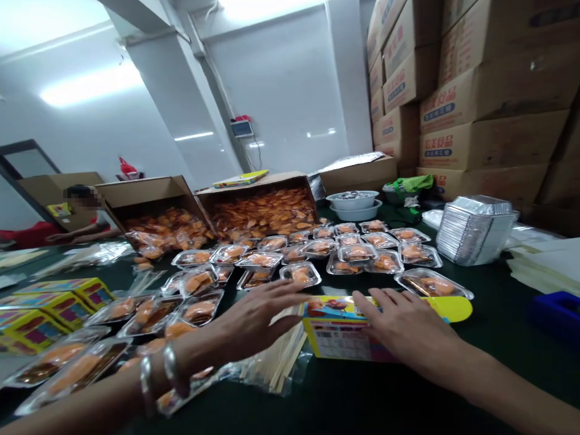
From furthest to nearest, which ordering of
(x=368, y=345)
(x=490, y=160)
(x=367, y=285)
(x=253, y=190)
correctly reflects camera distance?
(x=253, y=190)
(x=490, y=160)
(x=367, y=285)
(x=368, y=345)

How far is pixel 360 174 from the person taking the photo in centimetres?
171.7

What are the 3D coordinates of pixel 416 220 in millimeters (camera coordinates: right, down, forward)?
(562, 18, 805)

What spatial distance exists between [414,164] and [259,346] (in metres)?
1.457

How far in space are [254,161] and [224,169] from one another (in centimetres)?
35.4

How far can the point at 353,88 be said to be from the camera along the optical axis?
5.274 feet

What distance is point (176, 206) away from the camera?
1305 millimetres

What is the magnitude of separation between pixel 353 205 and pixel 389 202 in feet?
1.635

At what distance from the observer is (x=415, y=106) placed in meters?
1.022

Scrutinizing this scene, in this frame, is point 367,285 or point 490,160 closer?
point 367,285

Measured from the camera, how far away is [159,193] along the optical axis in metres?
1.076

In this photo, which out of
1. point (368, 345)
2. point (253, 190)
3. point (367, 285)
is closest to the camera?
point (368, 345)

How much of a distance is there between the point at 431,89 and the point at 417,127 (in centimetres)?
25.9

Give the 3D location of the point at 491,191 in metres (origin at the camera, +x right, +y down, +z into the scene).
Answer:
(0.922, -0.155, 0.793)

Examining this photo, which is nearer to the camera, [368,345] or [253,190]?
[368,345]

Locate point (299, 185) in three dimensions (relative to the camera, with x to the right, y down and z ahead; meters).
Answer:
(0.060, -0.255, 1.151)

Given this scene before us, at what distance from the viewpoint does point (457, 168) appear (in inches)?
31.87

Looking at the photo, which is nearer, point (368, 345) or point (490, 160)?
point (368, 345)

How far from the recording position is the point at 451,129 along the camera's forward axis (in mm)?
798

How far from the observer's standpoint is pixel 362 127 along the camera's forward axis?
1744 mm

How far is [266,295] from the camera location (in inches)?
9.96

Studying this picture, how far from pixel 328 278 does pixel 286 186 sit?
838 millimetres

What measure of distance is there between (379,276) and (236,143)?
2.093 m
